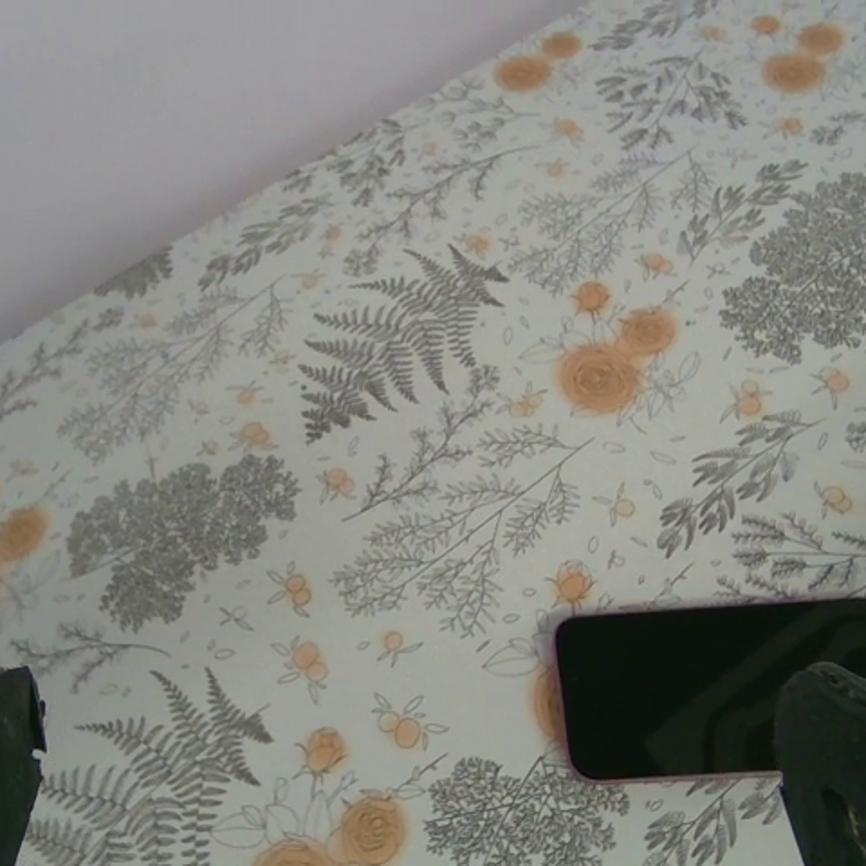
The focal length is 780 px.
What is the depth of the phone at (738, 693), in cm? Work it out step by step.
Physical size ~ 6.9 cm
Endpoints: (733, 607), (743, 772)
Apparent size = sqrt((743 - 733)**2 + (772 - 607)**2) = 165 px
Depth = focal length * physical size / apparent size = 780 * 6.9 / 165 = 32.6 cm
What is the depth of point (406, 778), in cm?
34.2
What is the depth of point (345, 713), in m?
0.359
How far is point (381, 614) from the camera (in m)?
0.380
